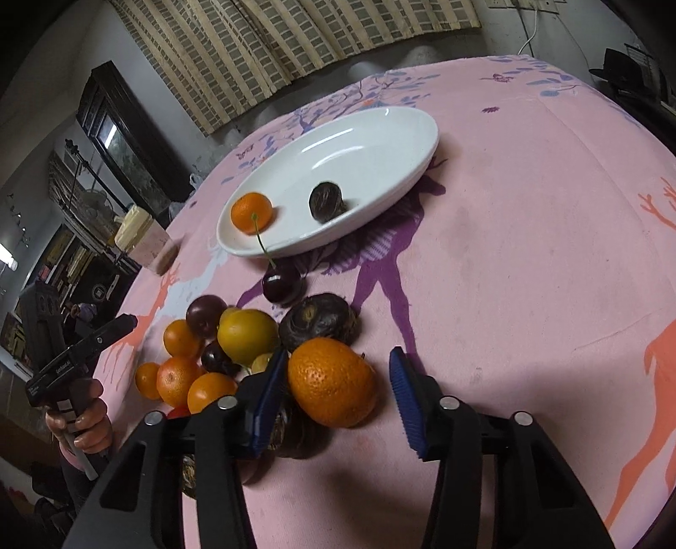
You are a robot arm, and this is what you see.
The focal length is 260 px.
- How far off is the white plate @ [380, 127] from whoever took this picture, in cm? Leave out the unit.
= 27.3
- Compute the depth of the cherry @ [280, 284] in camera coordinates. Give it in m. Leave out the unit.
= 0.177
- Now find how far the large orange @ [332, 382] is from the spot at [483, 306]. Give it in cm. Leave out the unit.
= 8.5
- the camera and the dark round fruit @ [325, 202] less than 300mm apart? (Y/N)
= Y
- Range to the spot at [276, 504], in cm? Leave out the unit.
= 10.0
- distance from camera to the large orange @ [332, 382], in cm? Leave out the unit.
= 9.6
